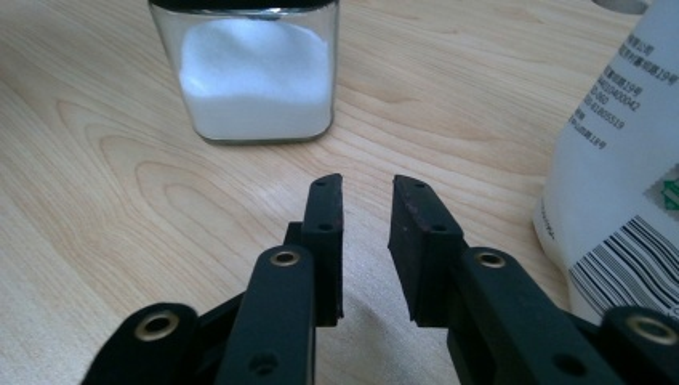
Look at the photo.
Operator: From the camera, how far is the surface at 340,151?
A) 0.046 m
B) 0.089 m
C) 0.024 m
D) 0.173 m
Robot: D) 0.173 m
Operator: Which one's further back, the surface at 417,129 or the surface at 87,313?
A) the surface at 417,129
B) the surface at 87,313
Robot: A) the surface at 417,129
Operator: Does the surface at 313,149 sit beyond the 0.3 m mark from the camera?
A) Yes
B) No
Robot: B) No
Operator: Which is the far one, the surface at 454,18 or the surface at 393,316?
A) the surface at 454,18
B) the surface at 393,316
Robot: A) the surface at 454,18
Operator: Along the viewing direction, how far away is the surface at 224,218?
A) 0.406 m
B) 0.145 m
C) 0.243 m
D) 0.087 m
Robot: B) 0.145 m
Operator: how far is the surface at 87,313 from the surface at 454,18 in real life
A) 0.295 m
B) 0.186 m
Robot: A) 0.295 m
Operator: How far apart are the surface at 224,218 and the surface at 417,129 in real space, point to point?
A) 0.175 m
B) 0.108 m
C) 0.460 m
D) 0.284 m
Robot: B) 0.108 m
